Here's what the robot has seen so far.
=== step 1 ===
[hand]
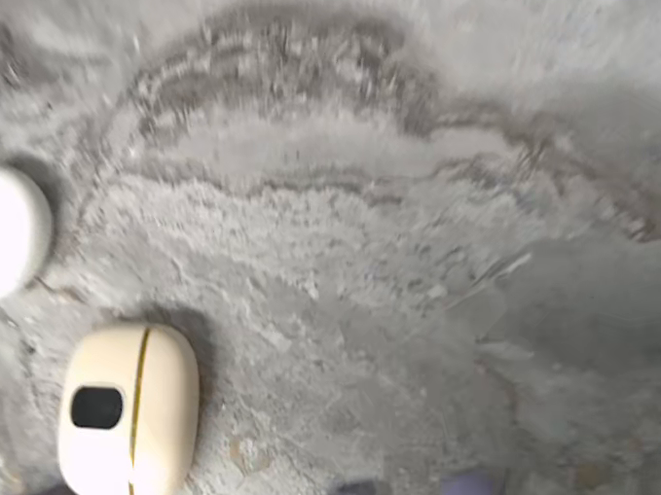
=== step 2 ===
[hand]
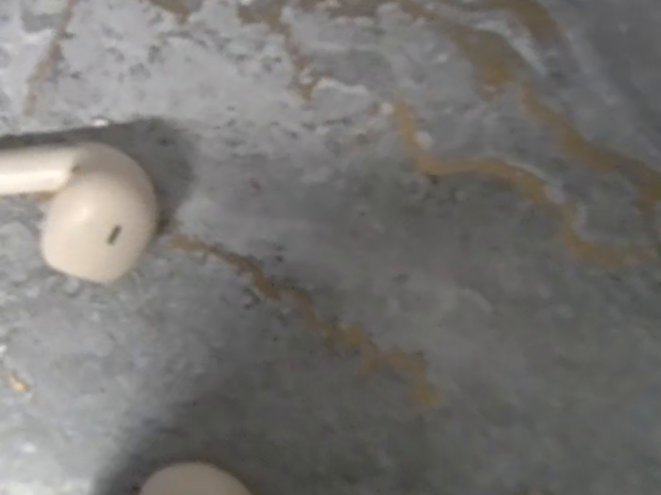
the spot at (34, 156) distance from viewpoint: 9.0 centimetres.
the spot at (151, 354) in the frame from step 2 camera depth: 9.8 centimetres.
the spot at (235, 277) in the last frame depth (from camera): 9.9 centimetres.
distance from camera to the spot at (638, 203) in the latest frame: 10.4 centimetres.
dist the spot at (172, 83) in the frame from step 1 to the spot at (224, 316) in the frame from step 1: 9.1 centimetres.
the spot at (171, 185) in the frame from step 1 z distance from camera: 24.1 centimetres.
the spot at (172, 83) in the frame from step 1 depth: 25.1 centimetres.
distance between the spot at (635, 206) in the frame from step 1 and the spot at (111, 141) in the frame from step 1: 18.4 centimetres.
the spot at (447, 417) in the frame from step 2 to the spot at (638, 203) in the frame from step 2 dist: 4.0 centimetres.
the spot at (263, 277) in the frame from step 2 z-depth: 9.9 centimetres.
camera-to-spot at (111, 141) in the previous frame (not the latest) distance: 24.8 centimetres.
